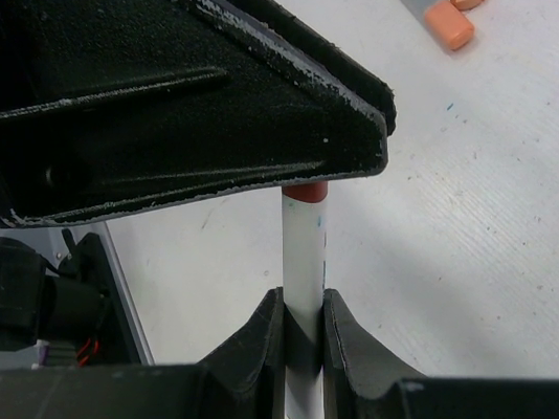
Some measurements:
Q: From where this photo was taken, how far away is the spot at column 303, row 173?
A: 8.5 centimetres
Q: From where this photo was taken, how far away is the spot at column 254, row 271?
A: 36.4 centimetres
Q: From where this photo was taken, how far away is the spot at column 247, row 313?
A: 35.4 centimetres
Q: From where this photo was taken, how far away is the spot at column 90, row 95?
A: 8.5 centimetres
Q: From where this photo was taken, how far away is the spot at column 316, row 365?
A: 12.2 centimetres
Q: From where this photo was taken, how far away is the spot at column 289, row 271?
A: 11.3 centimetres
